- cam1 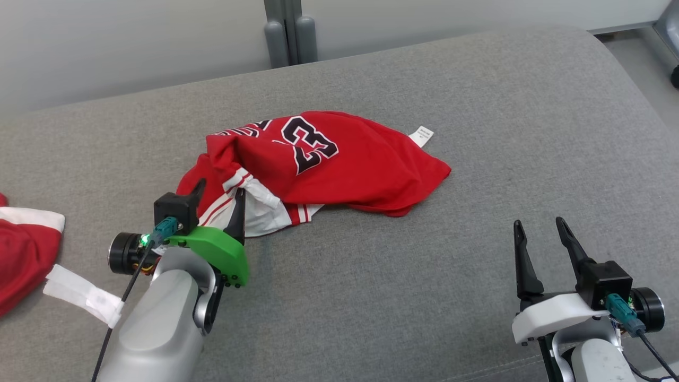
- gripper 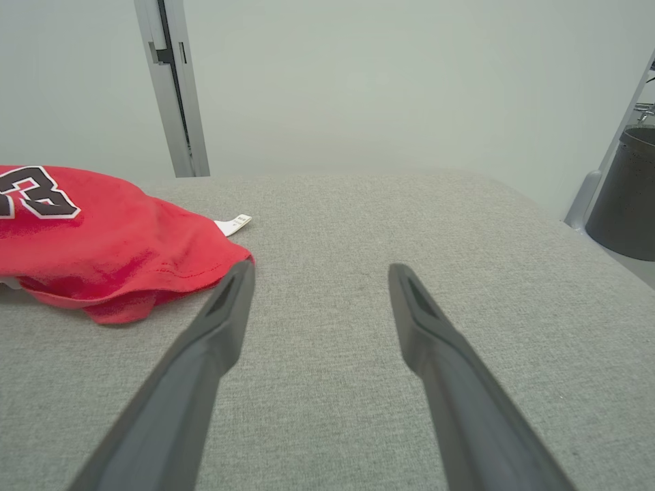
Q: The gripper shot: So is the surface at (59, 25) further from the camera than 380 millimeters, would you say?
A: yes
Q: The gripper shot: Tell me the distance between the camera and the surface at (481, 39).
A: 669 millimeters
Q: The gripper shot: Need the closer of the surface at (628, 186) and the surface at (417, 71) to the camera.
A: the surface at (417, 71)
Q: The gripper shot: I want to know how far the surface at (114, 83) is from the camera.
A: 605 millimeters
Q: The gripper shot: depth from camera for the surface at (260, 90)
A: 656 millimeters
